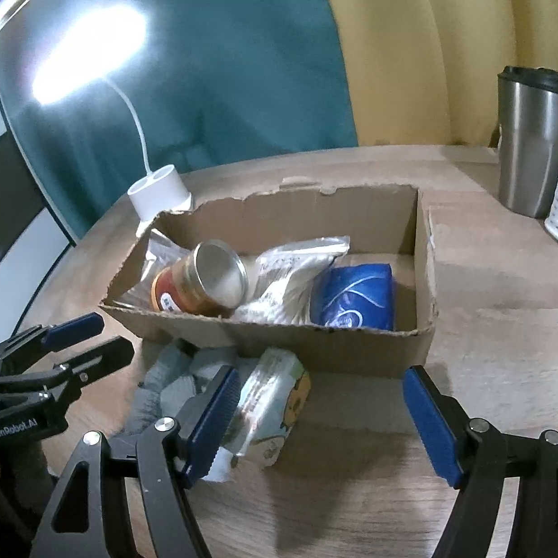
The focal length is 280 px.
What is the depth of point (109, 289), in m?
0.198
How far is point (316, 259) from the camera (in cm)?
19.3
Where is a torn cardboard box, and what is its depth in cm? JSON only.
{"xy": [280, 342], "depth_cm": 15.0}
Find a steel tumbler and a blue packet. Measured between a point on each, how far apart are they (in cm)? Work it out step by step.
Steel tumbler: at (533, 140), depth ≈ 17.6 cm
Blue packet: at (357, 297), depth ≈ 18.7 cm
Gap across the image ≈ 23.5 cm
Depth gap = 18.7 − 17.6 = 1.1 cm
Distance = √(gap across the image² + depth gap²) = √(23.5² + 1.1²) = 23.5 cm
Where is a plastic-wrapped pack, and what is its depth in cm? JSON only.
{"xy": [271, 406], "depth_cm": 13.3}
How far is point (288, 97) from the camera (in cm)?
37.1
